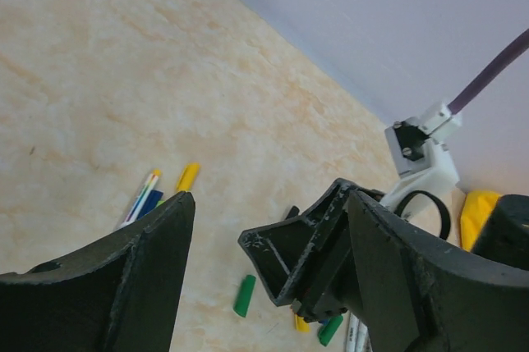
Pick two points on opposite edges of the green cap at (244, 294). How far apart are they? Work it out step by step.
Actual size ~ 4.1 cm
Opposite edges: (238, 315), (250, 275)
Apparent size = sqrt((250 - 238)**2 + (315 - 275)**2) = 42 px
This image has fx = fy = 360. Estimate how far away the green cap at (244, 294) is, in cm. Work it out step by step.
Distance from the camera = focal length * actual size / apparent size = 360 * 4.1 / 42 = 35.1 cm
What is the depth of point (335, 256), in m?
0.227
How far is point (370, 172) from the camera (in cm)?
57.9
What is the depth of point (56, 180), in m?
0.321
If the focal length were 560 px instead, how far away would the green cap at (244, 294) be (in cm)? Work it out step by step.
Distance from the camera = focal length * actual size / apparent size = 560 * 4.1 / 42 = 54.7 cm
